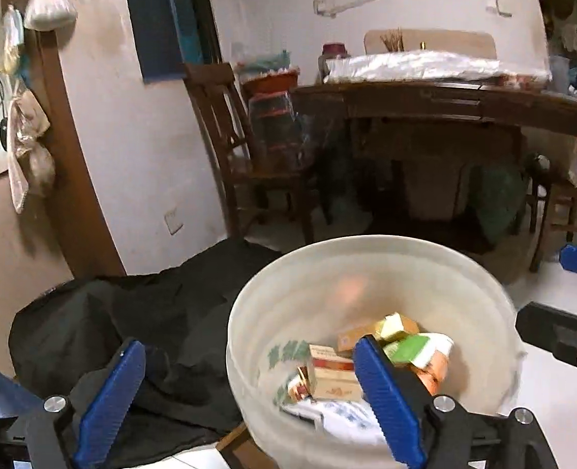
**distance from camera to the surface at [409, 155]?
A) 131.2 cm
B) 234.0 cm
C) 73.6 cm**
C)

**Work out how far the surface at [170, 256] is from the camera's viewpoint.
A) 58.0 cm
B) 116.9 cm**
B)

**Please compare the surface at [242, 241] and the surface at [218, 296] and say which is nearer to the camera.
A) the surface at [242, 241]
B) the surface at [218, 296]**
B)

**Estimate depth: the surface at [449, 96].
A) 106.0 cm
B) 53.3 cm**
B)

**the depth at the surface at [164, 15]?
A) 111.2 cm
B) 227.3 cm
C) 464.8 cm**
A)

